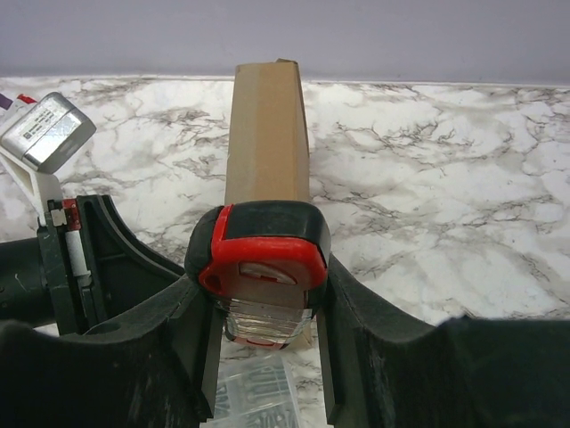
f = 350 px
- please estimate depth for the point at [135, 226]
In mm, please.
= 496
- Depth reading at the point at [212, 124]? In mm, please.
= 555
- From the point at [212, 124], how far is the point at [262, 218]? In mm, please.
= 509
- Where along the depth axis is the point at [454, 157], counting from the camera? In mm, please.
= 493
